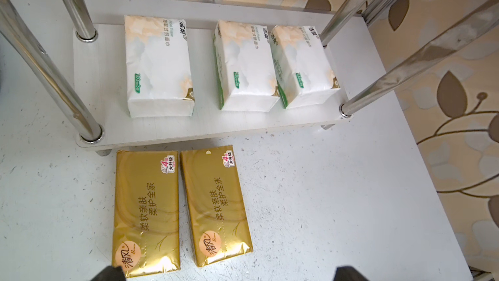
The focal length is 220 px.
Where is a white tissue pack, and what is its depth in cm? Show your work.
Pixel: (157, 52)
Edges: (125, 66), (189, 65)
Span in pixels = sqrt((189 - 125)^2 + (66 - 65)^2) = 64 px
Physical span ≈ 8.5 cm
Depth = focal length * physical span / span in pixels = 220 * 8.5 / 64 = 29.2 cm
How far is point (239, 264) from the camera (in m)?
0.373
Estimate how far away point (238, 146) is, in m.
0.437
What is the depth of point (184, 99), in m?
0.304
